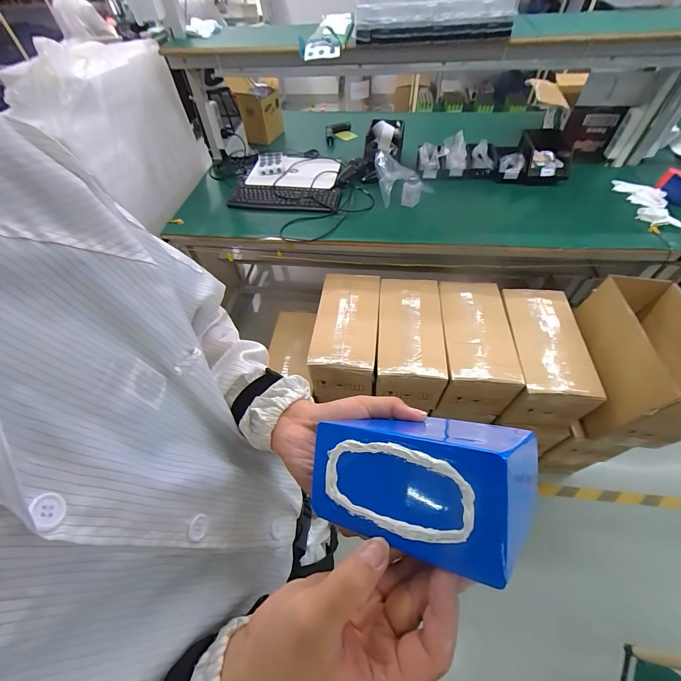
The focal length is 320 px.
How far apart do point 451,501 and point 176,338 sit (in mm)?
247

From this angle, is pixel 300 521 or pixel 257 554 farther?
pixel 300 521

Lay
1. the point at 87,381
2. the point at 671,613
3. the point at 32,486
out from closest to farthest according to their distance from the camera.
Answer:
the point at 32,486 → the point at 87,381 → the point at 671,613

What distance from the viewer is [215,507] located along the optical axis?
0.934ft

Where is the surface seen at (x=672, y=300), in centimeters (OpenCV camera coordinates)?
(98.5, -11.7, 94.9)

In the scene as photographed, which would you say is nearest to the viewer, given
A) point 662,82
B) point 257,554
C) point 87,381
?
point 87,381

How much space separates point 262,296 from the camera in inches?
74.32

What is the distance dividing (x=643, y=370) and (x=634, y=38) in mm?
963

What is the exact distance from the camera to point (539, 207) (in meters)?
1.319

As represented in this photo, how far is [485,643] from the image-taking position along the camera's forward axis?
1132 millimetres

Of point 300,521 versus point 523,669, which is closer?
point 300,521

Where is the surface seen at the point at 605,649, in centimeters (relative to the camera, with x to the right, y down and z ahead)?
(82.4, 96.1, 99.5)

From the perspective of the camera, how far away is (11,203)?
19.7cm

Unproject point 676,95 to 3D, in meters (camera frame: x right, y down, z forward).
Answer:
(1.135, -0.827, 1.082)

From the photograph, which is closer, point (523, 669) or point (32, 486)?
point (32, 486)

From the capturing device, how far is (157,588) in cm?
24.8

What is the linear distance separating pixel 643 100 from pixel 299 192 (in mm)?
1309

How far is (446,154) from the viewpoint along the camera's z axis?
132.8 centimetres

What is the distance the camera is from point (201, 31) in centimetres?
121.9

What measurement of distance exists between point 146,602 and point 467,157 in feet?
5.092

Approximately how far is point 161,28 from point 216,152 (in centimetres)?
43.5

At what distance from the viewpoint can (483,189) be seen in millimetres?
1370

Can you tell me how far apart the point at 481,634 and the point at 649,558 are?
0.623 metres
